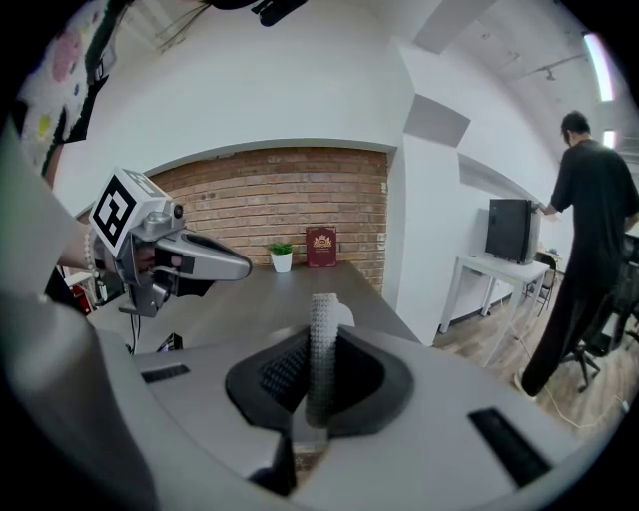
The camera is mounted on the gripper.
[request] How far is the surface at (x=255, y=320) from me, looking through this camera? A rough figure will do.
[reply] Approximately 38 centimetres
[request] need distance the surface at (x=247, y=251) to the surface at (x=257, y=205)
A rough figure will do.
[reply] Approximately 28 centimetres
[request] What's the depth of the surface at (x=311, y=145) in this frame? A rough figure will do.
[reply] Approximately 72 centimetres
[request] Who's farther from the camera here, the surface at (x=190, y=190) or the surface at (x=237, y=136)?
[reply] The surface at (x=190, y=190)
